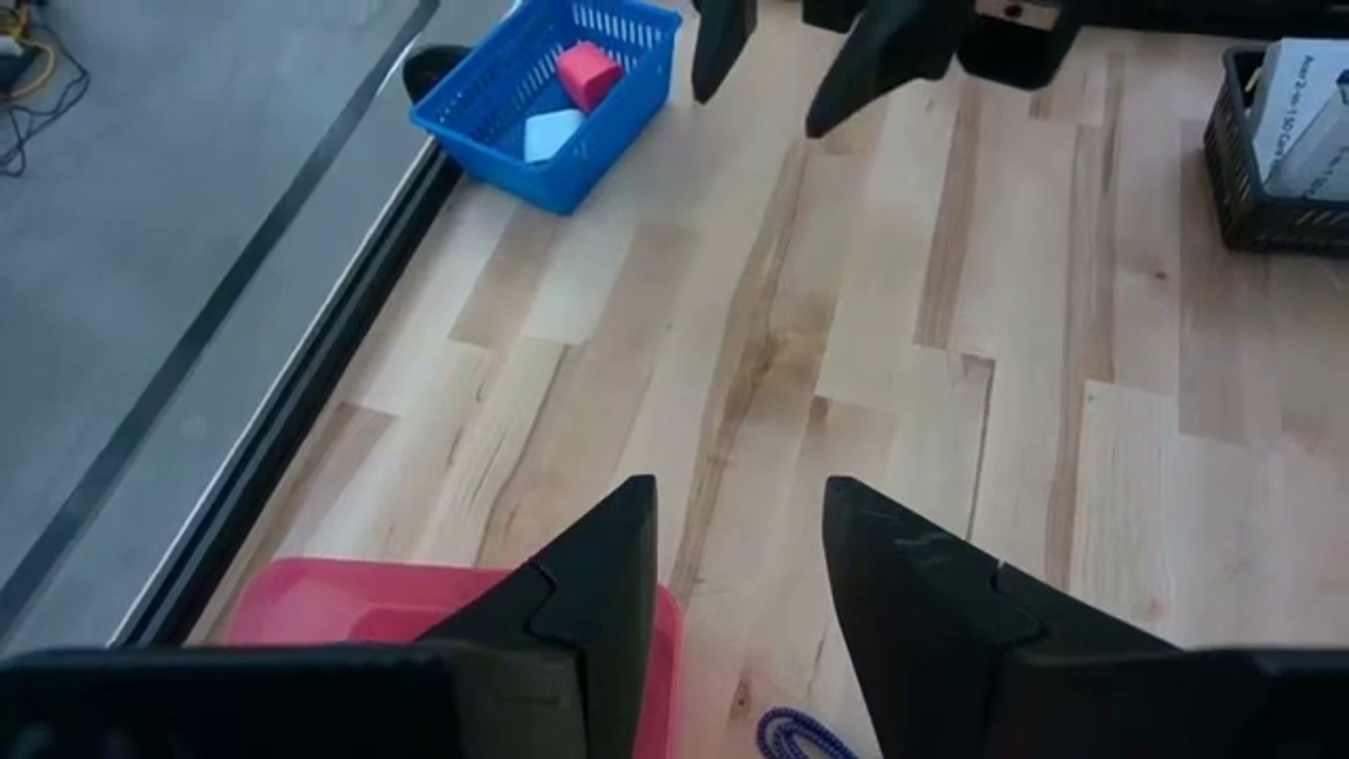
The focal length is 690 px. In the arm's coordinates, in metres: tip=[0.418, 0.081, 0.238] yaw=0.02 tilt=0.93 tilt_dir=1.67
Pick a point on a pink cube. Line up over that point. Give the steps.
Pink cube: at (587, 76)
Where the gripper would land: (760, 709)
Gap right in the picture ≈ -0.088 m
Gap up in the picture ≈ 0.361 m
Picture right, in the arm's axes = (cos(yaw), sin(yaw)) = (cos(0.02), sin(0.02)) = (1.000, 0.020)
Picture up, in the arm's axes = (-sin(yaw), cos(yaw)) = (-0.020, 1.000)
Move = gap right · picture right + gap up · picture up = -0.088 · (1.000, 0.020) + 0.361 · (-0.020, 1.000) = (-0.095, 0.359) m
New position = tip + move = (0.418, 0.081) + (-0.095, 0.359) = (0.323, 0.440) m
Length of the move = √((-0.095)² + 0.359²) = 0.371 m
Already lined up (within 0.02 m)? 0.371 ≥ 0.02, so no
